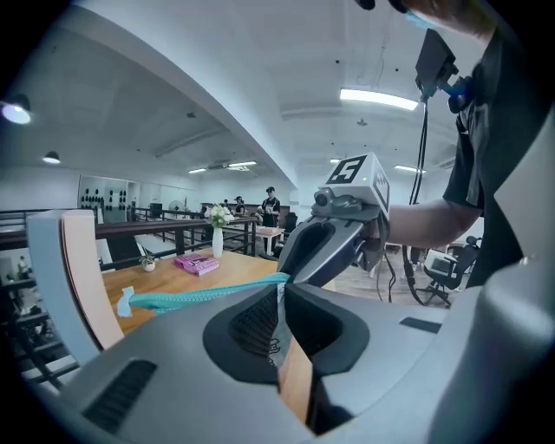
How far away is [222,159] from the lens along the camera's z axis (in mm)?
4925

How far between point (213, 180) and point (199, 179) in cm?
96.1

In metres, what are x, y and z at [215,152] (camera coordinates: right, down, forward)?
(-2.355, -2.569, 4.344)

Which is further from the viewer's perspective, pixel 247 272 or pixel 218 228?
pixel 218 228

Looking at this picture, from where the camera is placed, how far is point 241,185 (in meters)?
5.303

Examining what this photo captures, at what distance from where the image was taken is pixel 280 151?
290.8 cm

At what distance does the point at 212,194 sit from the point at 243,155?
7.113ft

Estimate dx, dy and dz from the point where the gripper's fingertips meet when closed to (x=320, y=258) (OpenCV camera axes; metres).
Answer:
(0.033, -0.016, 0.009)

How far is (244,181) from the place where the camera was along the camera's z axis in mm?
5297

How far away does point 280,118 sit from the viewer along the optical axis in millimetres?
2641

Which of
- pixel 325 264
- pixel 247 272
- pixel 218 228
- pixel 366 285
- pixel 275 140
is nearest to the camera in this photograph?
pixel 325 264

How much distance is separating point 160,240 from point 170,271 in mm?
3781

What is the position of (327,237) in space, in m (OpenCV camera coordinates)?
(0.055, 0.019, 0.139)

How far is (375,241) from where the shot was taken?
140 millimetres

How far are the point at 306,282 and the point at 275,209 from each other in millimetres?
2898

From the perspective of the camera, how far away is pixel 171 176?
183.16 inches

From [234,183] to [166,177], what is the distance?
307.6 centimetres

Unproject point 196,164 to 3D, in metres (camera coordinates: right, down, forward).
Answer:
(-3.623, -2.485, 5.015)

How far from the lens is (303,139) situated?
360.6 cm

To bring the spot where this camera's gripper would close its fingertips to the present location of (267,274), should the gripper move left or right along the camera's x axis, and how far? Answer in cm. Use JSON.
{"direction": "left", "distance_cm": 6.7}

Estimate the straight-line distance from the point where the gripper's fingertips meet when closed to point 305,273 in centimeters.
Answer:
1.9

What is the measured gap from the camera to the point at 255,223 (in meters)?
2.075

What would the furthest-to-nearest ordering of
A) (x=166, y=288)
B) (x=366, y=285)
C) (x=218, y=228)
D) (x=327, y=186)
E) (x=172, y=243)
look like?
(x=172, y=243) > (x=366, y=285) > (x=218, y=228) > (x=166, y=288) > (x=327, y=186)

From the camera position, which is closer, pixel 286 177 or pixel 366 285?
pixel 366 285

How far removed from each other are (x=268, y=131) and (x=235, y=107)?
1.055 metres

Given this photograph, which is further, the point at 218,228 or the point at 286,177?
the point at 286,177

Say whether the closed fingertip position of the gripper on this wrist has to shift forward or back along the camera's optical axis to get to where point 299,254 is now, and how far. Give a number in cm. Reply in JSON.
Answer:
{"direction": "forward", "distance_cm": 4.6}
